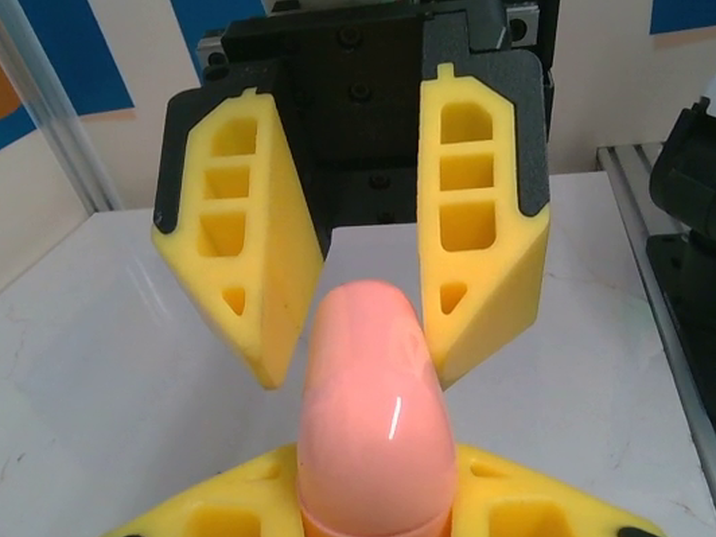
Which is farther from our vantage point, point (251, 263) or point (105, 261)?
point (105, 261)

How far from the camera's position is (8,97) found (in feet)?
2.348

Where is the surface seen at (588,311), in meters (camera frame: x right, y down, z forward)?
(0.184, 0.034, 0.414)

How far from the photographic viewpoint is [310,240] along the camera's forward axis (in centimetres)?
14.9

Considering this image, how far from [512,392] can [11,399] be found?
433mm

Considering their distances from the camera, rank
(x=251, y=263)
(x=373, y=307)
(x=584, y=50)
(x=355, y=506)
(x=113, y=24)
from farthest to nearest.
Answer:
(x=113, y=24)
(x=584, y=50)
(x=251, y=263)
(x=373, y=307)
(x=355, y=506)

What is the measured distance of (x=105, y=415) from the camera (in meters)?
0.432

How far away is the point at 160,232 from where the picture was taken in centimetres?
11.4

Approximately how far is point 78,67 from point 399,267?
1.778ft

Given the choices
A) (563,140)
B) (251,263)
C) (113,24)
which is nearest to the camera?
(251,263)

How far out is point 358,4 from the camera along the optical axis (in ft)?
0.483

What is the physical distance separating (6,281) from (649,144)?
0.827m

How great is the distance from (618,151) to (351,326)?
64.2 centimetres

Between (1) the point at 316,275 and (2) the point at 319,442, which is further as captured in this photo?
(1) the point at 316,275

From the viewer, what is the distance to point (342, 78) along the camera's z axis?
138 mm

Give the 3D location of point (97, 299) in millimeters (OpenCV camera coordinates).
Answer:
(-286, 34, 587)

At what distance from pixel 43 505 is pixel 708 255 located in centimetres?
48.6

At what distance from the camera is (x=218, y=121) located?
123 millimetres

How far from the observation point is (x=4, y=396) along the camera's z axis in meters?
0.480

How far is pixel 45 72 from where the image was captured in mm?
734

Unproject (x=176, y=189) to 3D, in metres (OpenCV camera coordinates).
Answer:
(-0.040, -0.017, 0.118)

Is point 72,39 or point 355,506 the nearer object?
point 355,506

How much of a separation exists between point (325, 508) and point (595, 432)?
1.022ft
